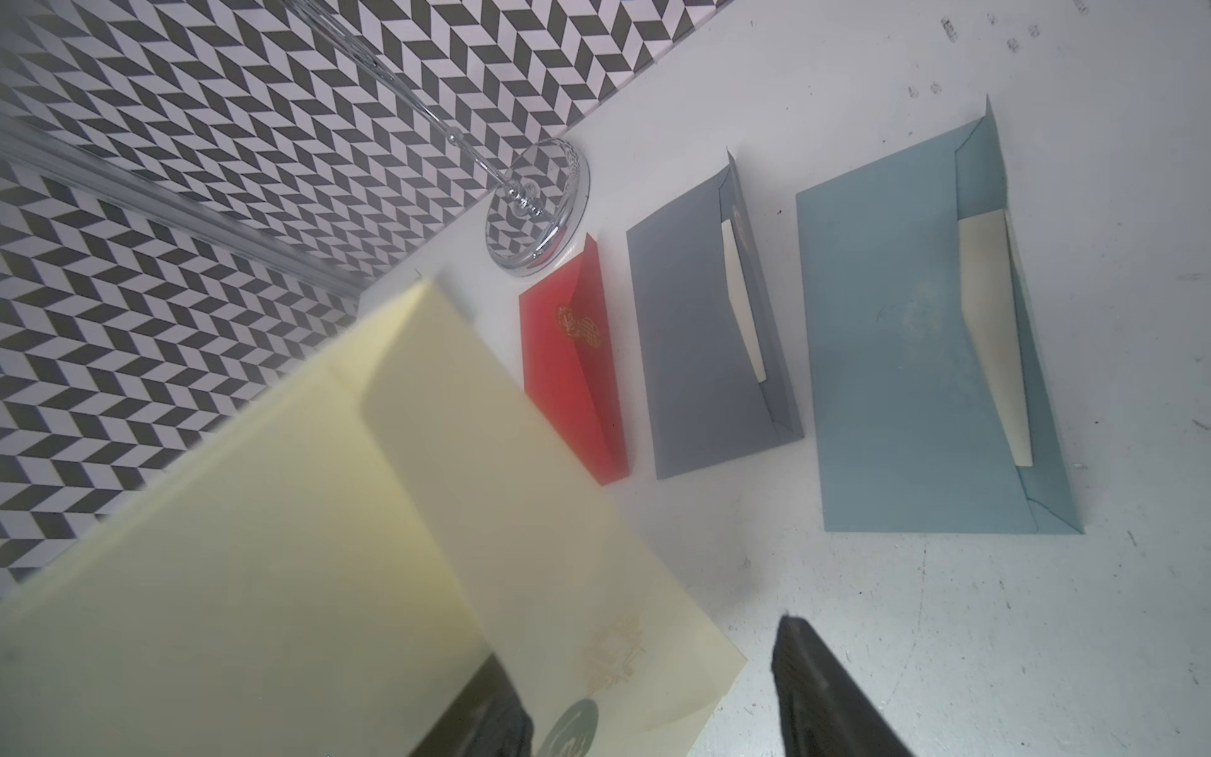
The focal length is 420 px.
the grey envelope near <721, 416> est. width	4.2 in
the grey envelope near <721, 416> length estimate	8.6 in
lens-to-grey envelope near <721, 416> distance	11.7 in
